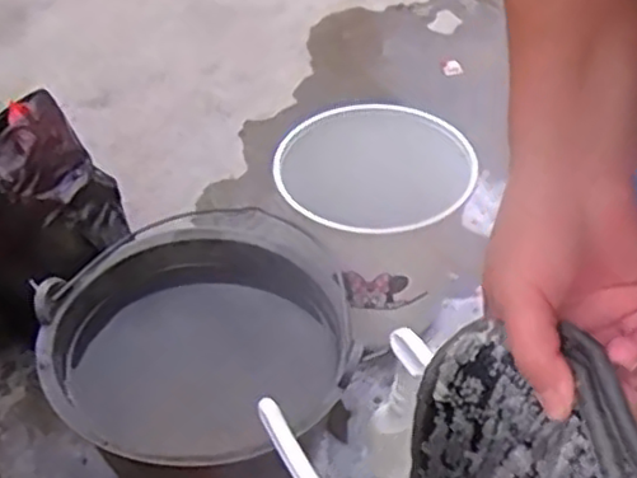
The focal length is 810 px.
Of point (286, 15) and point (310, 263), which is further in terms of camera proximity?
point (286, 15)

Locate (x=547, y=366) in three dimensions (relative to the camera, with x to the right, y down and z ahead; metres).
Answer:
(0.101, 0.056, 0.352)

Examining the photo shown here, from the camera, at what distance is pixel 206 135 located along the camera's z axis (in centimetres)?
141.3

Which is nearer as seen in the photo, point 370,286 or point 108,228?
point 370,286

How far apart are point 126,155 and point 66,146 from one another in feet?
1.32

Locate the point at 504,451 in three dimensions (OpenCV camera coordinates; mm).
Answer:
(90, 103, 388)

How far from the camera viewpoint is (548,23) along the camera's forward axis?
35.4 cm

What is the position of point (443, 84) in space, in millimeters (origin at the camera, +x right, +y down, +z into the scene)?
(236, -293, 1523)

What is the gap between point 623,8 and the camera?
1.144 feet

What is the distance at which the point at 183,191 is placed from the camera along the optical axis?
52.60 inches

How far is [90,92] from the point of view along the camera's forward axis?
1516 millimetres

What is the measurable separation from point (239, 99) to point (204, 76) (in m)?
0.11

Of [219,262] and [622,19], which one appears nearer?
[622,19]

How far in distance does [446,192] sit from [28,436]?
0.60 meters

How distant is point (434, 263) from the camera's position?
3.297ft

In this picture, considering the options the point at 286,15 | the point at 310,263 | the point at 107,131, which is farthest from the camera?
the point at 286,15

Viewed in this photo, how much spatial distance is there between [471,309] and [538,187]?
2.693 ft

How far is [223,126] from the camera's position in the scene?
1.43m

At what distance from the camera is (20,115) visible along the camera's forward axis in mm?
1007

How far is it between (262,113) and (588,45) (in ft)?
3.78

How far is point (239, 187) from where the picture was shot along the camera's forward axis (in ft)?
4.42

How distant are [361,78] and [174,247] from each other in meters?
0.76

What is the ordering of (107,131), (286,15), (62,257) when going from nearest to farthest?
(62,257)
(107,131)
(286,15)
